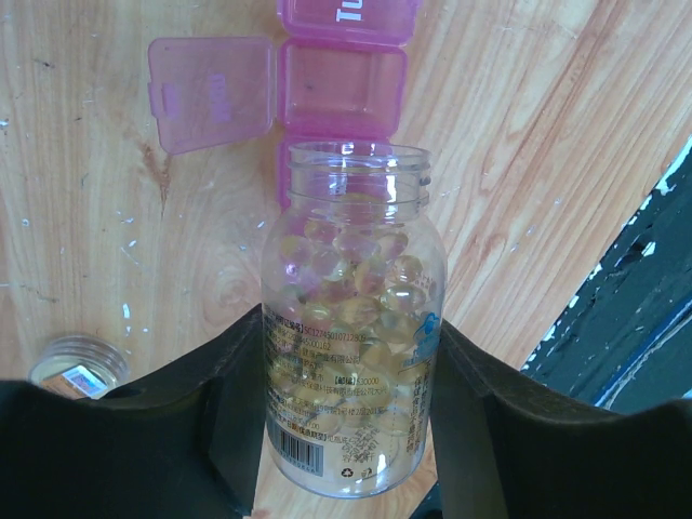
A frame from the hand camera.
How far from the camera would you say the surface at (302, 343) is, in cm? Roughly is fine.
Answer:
11 centimetres
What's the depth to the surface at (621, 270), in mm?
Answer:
209 millimetres
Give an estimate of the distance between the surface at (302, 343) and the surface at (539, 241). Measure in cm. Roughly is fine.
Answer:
14 centimetres
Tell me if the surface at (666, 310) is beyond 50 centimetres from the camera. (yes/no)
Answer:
no
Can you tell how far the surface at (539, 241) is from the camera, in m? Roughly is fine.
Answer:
0.19 metres
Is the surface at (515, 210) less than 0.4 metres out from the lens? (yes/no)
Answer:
yes
